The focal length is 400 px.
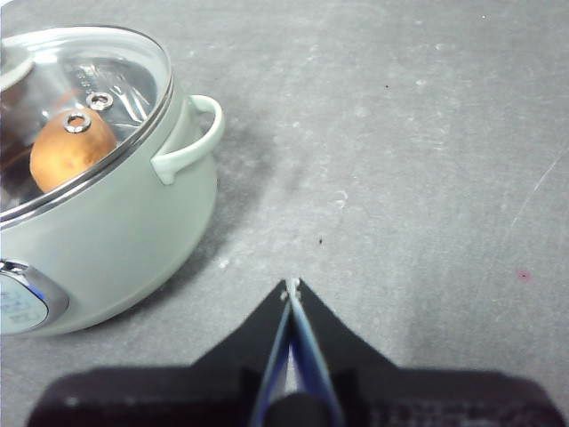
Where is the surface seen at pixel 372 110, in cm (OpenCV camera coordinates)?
(9.1, -11.5, 45.3)

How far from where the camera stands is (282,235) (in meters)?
0.359

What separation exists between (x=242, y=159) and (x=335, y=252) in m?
0.155

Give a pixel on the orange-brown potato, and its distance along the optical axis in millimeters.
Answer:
[71, 149], 309 millimeters

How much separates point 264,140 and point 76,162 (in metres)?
0.195

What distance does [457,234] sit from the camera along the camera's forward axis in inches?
13.20

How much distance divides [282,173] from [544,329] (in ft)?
0.840

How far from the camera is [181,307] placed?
1.067 ft

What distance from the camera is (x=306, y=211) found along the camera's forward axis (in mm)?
372

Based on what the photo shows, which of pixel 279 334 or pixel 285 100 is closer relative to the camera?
pixel 279 334

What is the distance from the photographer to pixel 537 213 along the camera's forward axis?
33.8cm

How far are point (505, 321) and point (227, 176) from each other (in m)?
0.279

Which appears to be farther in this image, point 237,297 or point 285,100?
point 285,100

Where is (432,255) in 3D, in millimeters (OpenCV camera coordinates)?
(114, 35, 326)

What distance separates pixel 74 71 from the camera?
36.0 centimetres

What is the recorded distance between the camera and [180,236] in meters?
0.307

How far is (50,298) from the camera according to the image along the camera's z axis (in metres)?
0.254

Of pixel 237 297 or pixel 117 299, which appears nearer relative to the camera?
pixel 117 299
